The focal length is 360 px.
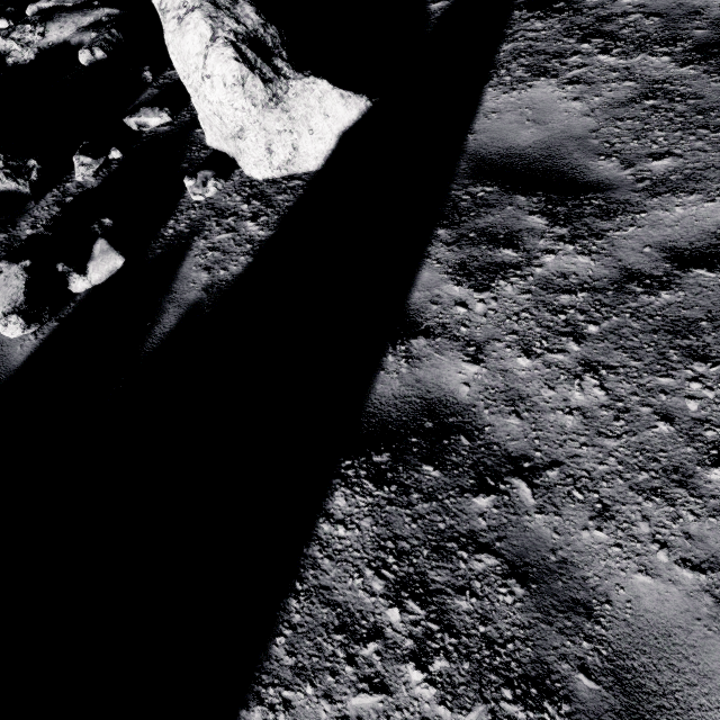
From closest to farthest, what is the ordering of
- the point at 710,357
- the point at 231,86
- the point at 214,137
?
the point at 710,357 → the point at 231,86 → the point at 214,137

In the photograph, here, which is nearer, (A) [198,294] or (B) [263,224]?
(A) [198,294]

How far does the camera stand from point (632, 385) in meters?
2.44

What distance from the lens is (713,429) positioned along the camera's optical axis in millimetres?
2223

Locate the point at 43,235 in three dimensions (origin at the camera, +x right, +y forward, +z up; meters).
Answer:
(-3.71, 4.22, 1.46)

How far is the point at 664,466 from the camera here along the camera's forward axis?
2.21 m

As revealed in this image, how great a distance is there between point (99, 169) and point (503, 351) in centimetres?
575

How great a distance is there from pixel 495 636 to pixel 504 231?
3.02 metres

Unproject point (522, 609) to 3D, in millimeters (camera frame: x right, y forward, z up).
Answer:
(943, 2088, -1445)

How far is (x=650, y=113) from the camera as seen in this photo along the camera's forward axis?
3398 mm

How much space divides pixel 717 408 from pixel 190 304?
4.28 m

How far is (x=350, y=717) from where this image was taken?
2.04 meters

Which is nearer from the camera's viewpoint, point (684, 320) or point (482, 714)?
point (482, 714)

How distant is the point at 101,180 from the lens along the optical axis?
4.82 meters

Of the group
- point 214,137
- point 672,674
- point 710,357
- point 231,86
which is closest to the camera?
point 672,674

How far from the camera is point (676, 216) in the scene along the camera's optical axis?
2.86 meters

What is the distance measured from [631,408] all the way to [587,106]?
3.19 metres

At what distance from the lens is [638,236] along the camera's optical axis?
9.43 feet

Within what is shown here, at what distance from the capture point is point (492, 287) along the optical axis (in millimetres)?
3027

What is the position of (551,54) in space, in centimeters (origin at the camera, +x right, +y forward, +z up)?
(218, 409, 347)

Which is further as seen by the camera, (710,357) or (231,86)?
(231,86)

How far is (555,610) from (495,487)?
0.71m

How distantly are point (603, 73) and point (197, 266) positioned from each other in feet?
15.5
